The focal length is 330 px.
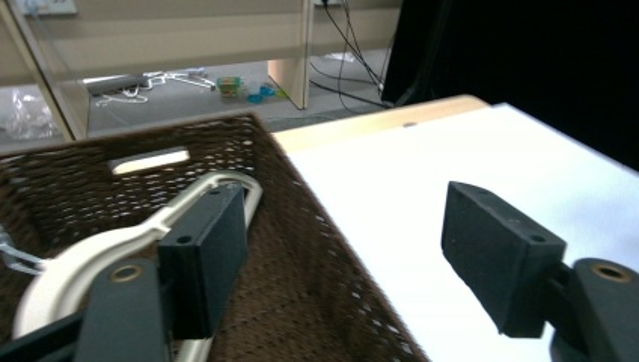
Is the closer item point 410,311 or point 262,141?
point 410,311

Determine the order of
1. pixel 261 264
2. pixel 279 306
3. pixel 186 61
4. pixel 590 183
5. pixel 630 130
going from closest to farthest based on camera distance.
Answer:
pixel 279 306
pixel 261 264
pixel 590 183
pixel 630 130
pixel 186 61

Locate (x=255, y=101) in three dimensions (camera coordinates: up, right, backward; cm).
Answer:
(48.6, -39.3, -200.2)

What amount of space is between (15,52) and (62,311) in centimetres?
153.0

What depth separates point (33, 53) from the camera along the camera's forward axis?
1.271 metres

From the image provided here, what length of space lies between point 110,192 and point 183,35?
1335 millimetres

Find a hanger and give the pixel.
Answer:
(113, 249)

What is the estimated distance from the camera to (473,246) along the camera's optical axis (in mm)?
87

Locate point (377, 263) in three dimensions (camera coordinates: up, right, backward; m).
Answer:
(-0.096, 0.068, -0.384)

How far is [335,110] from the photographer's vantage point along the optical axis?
1972 millimetres

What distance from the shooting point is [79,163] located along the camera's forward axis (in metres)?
0.339

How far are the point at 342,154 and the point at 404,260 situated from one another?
8.56 inches

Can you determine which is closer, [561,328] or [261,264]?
[561,328]

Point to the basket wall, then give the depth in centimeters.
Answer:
(302,249), 33.9 centimeters

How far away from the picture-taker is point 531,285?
7.0 cm

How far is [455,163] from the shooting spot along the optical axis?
0.548 metres

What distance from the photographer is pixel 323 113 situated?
6.335 ft

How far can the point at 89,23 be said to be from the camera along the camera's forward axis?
4.249 ft

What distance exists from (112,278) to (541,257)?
0.087 metres
